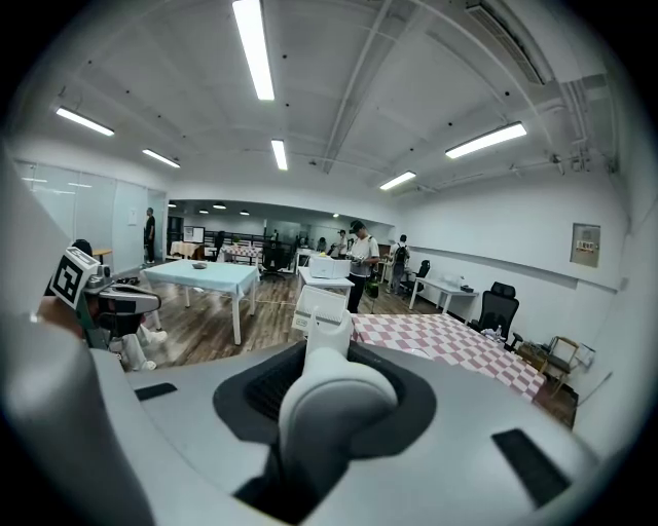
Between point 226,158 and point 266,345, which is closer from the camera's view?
point 266,345

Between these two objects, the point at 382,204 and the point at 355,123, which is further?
the point at 382,204

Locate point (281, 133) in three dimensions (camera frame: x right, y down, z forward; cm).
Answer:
(-102.6, -289.4, 266.9)

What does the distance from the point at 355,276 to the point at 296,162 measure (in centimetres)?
369.0

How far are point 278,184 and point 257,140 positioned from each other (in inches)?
50.03

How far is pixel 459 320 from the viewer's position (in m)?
2.613

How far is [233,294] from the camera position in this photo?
1342 mm

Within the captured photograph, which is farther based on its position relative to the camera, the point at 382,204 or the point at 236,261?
the point at 382,204

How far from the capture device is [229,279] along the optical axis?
1.385 m

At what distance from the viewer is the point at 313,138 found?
2.810 metres

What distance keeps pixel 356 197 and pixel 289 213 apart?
232.7cm

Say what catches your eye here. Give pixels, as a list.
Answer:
- pan (321,305)

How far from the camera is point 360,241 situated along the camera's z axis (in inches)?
88.37

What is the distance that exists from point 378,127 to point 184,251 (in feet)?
16.685

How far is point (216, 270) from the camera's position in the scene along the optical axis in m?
1.573

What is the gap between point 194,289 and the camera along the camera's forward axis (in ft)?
8.097

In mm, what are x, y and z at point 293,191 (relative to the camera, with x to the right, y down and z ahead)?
(-980, -2095, 4027)

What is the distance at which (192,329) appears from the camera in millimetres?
1469
